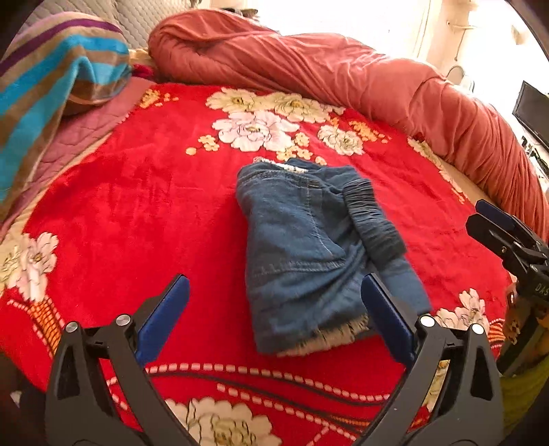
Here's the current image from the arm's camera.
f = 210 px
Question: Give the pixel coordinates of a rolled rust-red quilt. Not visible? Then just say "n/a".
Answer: (343, 72)

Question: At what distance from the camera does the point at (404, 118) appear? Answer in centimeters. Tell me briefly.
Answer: About 50.5 centimeters.

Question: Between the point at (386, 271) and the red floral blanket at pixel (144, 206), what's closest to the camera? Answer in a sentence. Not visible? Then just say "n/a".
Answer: The point at (386, 271) is closest.

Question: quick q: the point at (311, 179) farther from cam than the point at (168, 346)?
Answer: Yes.

